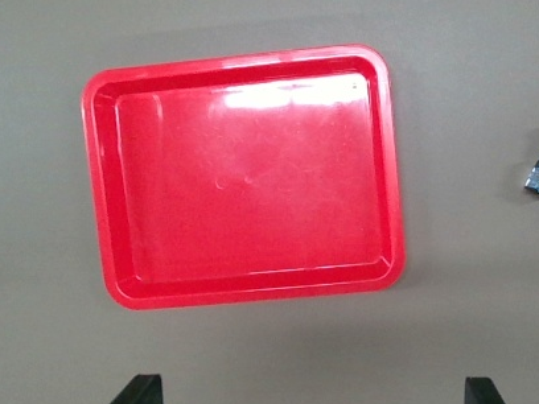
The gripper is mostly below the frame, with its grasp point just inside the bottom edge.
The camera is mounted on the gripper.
How much does the wrist need to advance for the fingertips to be even with the red tray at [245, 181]?
A. 0.09 m B. 0.90 m C. 0.42 m D. 0.20 m
Answer: C
State whether the red tray appears left or right of the gripper.
A. left B. right
Answer: A
how much up/down does the arm need to go, in the gripper's frame, to face the red tray straight on
A. up 0.04 m B. down 0.04 m
Answer: A
